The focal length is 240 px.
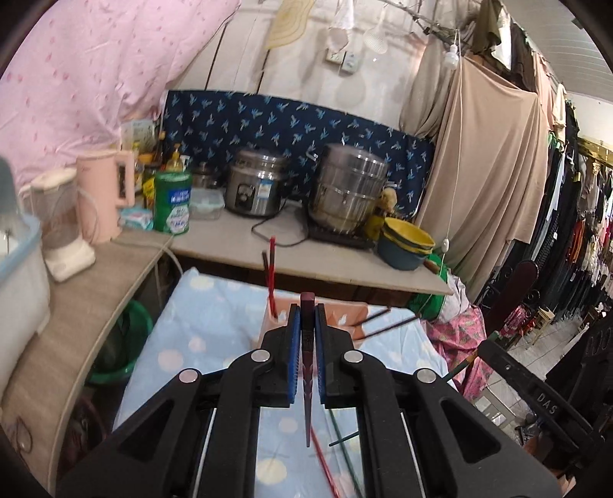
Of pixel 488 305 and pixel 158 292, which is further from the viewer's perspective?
pixel 488 305

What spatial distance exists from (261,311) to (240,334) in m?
0.088

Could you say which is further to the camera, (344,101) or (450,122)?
(344,101)

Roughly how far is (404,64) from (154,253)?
4.950 ft

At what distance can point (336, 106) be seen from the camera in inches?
42.44

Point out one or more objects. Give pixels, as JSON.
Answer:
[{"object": "dark maroon chopstick", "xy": [307, 368]}]

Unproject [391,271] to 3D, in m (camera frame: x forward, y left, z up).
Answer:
(0.854, -0.321, -0.085)

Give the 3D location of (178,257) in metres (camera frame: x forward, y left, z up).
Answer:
(0.634, 0.386, -0.027)

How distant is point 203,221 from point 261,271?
311 millimetres

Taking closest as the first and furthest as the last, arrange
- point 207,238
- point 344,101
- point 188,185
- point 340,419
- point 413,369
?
point 340,419
point 413,369
point 188,185
point 207,238
point 344,101

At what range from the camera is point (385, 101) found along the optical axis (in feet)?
3.550

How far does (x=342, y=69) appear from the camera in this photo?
3.195 ft

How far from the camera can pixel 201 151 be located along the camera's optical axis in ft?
3.422

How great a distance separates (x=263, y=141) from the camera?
1.038 m

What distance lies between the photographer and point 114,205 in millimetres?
471

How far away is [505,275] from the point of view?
959 millimetres

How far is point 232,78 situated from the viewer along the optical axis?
93.8 centimetres

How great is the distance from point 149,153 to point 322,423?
3.908ft
